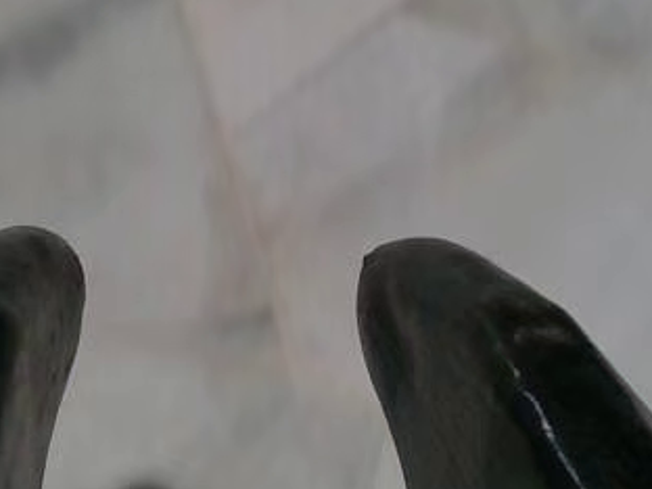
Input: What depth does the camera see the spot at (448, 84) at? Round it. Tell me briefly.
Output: Roughly 74 cm.
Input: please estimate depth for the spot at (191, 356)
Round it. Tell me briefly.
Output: Approximately 67 cm.
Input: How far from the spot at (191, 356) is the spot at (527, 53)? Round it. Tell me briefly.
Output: Best guess: 40 cm.
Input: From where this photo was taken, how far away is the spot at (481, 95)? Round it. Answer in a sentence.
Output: Its depth is about 74 cm.
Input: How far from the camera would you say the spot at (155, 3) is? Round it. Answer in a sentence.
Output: It's 73 cm away.
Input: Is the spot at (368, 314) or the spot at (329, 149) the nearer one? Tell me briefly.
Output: the spot at (368, 314)
